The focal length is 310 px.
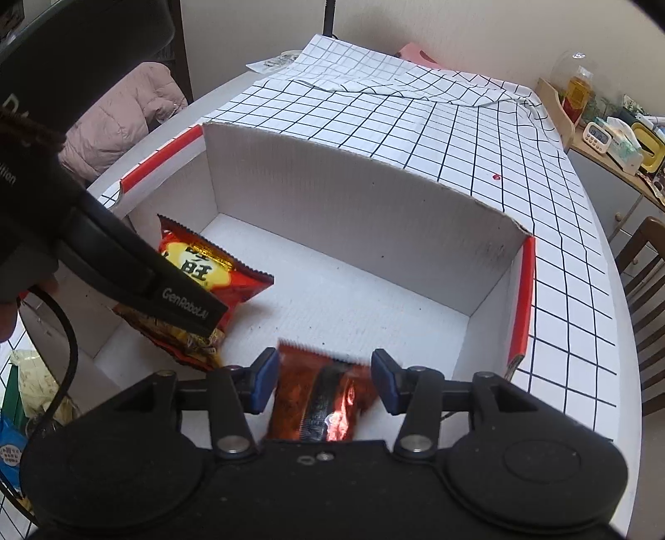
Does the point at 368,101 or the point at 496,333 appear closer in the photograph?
the point at 496,333

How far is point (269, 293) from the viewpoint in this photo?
262 millimetres

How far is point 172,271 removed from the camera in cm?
9.7

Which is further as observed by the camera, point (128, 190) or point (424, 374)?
point (128, 190)

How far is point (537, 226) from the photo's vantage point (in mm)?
338

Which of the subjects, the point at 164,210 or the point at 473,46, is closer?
the point at 164,210

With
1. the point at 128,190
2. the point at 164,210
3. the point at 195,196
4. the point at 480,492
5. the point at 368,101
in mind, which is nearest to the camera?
the point at 480,492

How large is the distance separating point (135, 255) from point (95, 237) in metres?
0.01

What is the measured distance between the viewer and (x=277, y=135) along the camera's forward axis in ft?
0.70

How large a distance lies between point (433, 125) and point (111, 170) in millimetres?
545

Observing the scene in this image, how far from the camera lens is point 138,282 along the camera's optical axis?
8.6 cm

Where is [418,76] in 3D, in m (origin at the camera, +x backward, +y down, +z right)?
(-0.614, -0.509, 0.225)

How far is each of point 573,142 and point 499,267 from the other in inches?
24.29

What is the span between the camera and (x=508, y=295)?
169 mm

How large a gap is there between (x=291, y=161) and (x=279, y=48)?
0.93m

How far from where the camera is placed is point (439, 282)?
0.24 metres

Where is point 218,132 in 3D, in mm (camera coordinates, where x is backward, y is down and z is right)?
(-232, -130, -93)

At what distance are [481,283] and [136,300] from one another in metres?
0.23

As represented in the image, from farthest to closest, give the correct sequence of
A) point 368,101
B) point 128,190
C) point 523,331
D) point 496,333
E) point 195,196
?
point 368,101 > point 195,196 > point 128,190 > point 496,333 > point 523,331

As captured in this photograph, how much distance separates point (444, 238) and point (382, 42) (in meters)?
0.89

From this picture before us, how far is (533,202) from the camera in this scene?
0.37 m

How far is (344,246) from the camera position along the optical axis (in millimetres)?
268

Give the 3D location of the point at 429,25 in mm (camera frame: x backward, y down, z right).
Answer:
(-641, -762, 303)
